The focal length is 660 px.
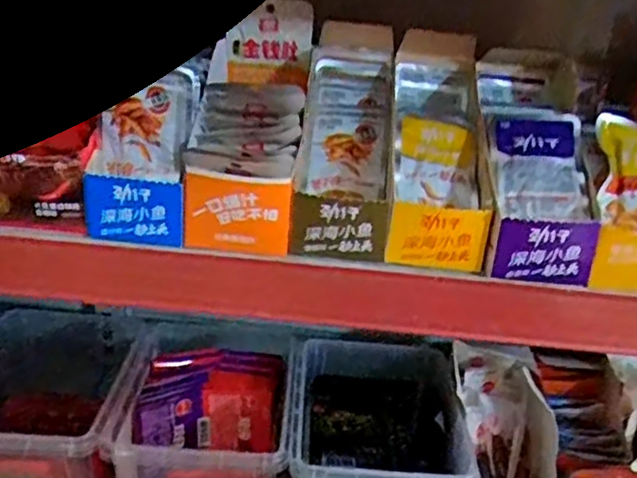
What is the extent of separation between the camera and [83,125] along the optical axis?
1.560ft

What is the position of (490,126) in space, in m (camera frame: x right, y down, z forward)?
(0.139, -0.091, 0.532)

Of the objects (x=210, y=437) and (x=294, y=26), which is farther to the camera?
(x=210, y=437)

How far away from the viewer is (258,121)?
0.510 m

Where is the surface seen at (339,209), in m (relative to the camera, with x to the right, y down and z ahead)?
(0.015, -0.021, 0.466)

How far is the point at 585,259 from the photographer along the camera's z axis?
0.471m

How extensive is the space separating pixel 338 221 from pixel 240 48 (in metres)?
0.206

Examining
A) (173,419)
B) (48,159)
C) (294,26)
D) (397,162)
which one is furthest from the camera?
(173,419)

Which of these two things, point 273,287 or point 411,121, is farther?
point 411,121

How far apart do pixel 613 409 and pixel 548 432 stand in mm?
84

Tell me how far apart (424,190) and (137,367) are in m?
0.340

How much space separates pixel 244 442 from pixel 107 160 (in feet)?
1.168

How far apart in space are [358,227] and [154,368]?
13.28 inches

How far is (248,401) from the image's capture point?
0.683 metres

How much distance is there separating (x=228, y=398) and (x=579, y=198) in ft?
1.294

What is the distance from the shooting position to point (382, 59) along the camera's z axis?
23.47 inches

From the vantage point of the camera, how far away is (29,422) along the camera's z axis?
640mm

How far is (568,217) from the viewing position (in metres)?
0.476

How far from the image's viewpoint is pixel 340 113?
0.579 m

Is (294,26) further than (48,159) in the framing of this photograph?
Yes

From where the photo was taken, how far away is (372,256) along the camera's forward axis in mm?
484

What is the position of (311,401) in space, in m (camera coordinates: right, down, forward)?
(-0.008, 0.169, 0.688)

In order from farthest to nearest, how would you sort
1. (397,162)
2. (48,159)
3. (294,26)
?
(294,26), (397,162), (48,159)
